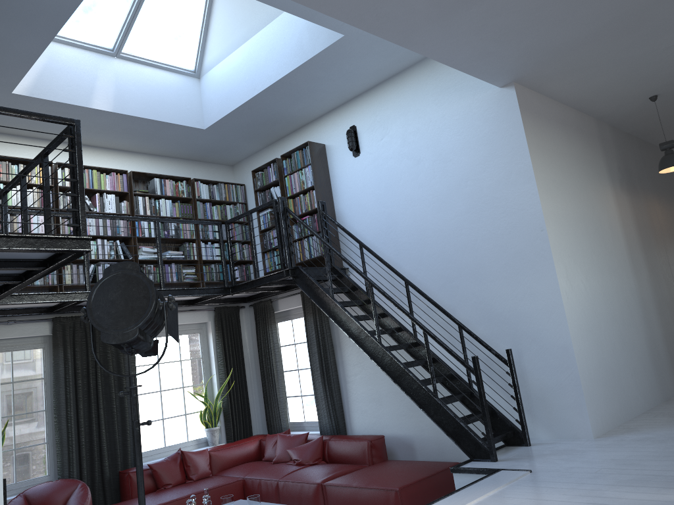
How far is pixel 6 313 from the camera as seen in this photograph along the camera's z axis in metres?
6.19

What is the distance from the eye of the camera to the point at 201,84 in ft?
24.6

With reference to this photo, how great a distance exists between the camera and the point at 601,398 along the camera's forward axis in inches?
207

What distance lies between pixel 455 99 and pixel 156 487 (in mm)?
5317

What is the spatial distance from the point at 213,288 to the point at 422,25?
405 centimetres

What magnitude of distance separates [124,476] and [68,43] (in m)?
4.76

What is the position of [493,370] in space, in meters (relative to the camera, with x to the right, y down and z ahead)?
(1.43, 1.29, 5.32)

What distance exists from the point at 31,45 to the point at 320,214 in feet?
11.3

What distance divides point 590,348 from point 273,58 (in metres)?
4.38

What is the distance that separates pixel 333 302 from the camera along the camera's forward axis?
6.02 meters

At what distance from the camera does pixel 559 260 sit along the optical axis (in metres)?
5.34

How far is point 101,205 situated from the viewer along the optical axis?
6998mm

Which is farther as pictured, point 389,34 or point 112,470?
point 112,470

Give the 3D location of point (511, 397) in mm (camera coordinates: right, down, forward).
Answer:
(1550, 1495, 5175)

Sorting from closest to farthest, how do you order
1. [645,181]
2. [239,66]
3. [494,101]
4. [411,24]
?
[411,24], [494,101], [239,66], [645,181]

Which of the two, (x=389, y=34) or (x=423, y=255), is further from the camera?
(x=423, y=255)

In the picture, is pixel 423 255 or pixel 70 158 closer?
pixel 70 158

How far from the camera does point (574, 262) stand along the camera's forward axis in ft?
18.3

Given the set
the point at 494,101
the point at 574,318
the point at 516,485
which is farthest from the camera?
the point at 494,101

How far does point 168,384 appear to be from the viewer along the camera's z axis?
24.5 feet

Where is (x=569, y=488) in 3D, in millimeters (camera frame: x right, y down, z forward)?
(1449, 1615, 3631)

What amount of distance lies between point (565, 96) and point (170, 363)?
18.8 feet

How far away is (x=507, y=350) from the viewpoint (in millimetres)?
5214
